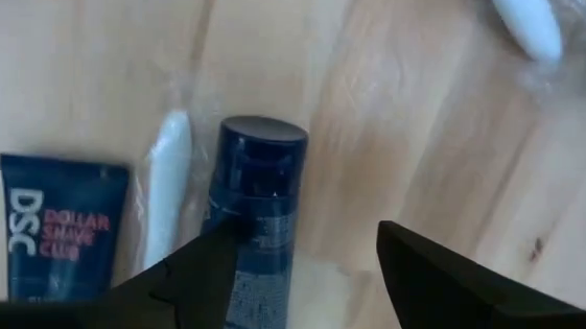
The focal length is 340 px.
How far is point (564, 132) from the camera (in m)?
0.121
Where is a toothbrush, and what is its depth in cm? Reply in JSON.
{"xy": [537, 32], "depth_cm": 10.6}
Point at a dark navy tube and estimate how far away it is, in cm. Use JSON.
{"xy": [63, 194], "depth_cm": 12.1}
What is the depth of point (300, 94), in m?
0.119
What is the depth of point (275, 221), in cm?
11.0
